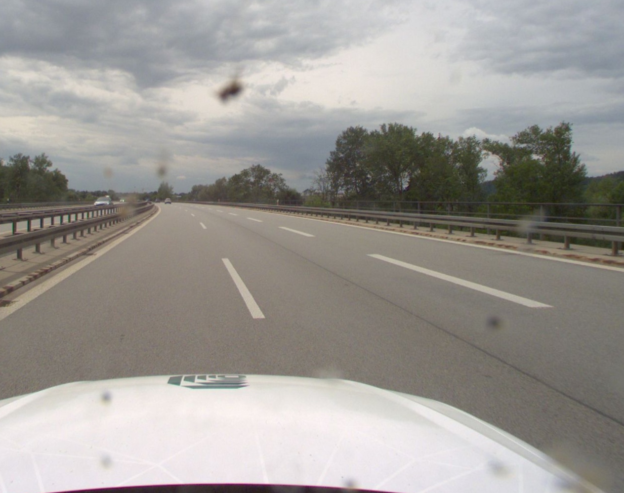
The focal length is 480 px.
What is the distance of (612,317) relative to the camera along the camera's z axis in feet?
22.2

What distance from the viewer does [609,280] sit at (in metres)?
9.51

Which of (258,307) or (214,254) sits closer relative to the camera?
(258,307)

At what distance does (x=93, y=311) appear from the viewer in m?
6.10

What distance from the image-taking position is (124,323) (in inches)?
220

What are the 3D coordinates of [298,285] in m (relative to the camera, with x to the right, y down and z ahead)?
(-0.31, 0.64, 8.47)

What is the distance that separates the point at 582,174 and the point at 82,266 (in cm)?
9559

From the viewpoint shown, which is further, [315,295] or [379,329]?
[315,295]

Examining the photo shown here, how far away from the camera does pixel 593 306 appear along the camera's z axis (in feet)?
24.2

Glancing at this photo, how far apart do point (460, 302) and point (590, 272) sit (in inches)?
157

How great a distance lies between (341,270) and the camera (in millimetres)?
10224

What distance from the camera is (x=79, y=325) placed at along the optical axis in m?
5.40

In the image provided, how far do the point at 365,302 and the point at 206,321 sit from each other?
246 cm

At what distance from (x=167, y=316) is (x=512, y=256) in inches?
366

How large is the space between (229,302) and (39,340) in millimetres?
2739

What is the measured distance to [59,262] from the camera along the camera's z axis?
33.1 ft

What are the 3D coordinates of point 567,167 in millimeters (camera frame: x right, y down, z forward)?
(40850, -13665, 90982)

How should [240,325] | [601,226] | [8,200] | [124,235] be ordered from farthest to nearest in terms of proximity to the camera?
[8,200], [124,235], [601,226], [240,325]

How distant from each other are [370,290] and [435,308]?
134 cm

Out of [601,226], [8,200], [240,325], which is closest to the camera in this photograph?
[240,325]

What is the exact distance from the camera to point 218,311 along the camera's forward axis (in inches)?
250

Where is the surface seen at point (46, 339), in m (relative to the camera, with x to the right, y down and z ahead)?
(-2.91, 1.03, 4.87)
